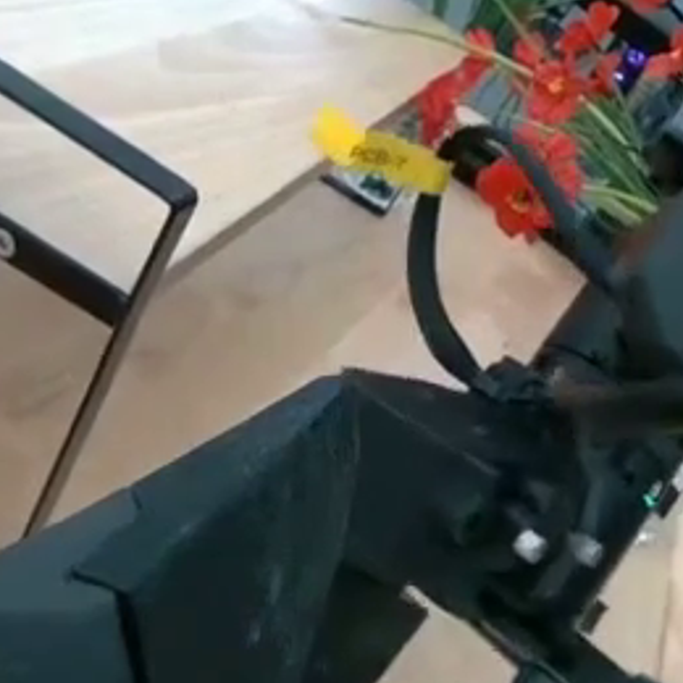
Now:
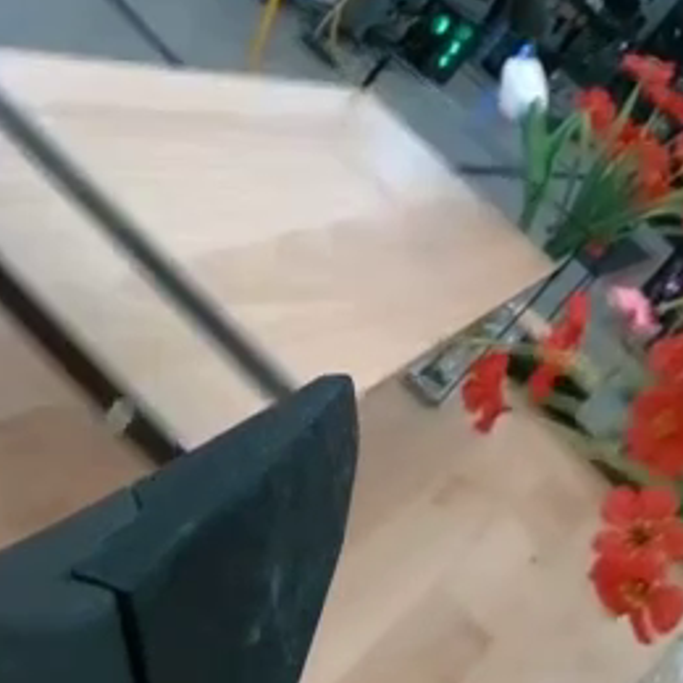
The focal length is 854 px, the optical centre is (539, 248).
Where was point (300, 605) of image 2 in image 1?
on the gripper
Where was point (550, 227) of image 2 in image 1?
[467, 9]
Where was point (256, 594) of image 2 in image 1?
on the gripper
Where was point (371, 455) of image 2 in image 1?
[324, 272]
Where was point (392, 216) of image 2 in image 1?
[287, 13]
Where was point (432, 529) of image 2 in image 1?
[399, 331]
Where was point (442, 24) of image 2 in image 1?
out of view
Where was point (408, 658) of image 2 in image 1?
hidden
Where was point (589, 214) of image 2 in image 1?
out of view
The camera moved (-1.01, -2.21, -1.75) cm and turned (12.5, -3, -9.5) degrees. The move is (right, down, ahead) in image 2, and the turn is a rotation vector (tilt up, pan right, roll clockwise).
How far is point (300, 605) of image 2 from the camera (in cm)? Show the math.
Match in image 1: it moves with the camera, so can't triangulate
Depth ≈ 8.8 cm
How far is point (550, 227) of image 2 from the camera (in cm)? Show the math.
Match in image 1: (467, 9)
Lens distortion: small
With the camera's turn undone = (467, 9) rotated by (-12.5, 3, 9.5) degrees = (537, 196)
Shift in y = 196 − 227 = -31 px
Pixels from centre = 196 − 248 = -52 px
Depth = (focal length × move down − pixels from centre × move ahead) / shift = (854 × (-2.21) − (-52) × (-1.75)) / (-31) = (-1887.34 − 91) / (-31) = -1978.34 / (-31) = 63.8 cm
